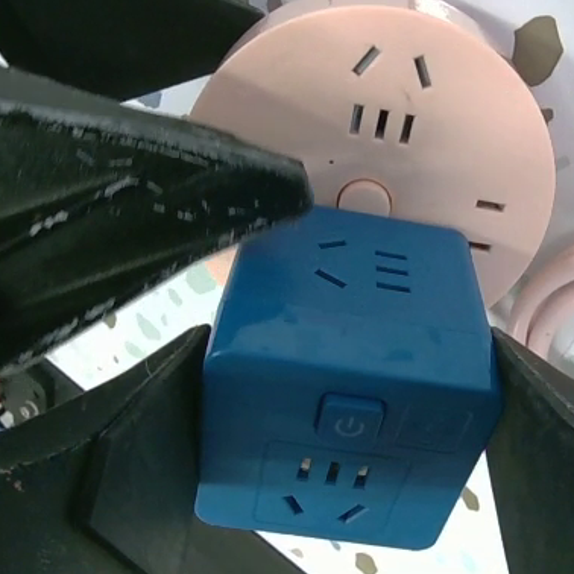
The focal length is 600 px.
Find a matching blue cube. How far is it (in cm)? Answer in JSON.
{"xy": [354, 386], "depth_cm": 11.1}
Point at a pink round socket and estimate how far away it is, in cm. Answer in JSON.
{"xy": [377, 85], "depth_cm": 14.1}
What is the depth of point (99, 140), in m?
0.103
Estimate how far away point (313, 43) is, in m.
0.138
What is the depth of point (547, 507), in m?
0.092
